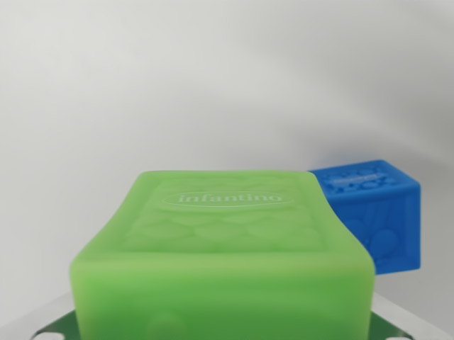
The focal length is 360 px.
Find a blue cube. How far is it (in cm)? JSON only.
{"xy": [376, 198], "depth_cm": 20.2}
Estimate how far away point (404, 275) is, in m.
0.27
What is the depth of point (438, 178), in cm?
25.0
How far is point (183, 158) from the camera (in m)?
0.25
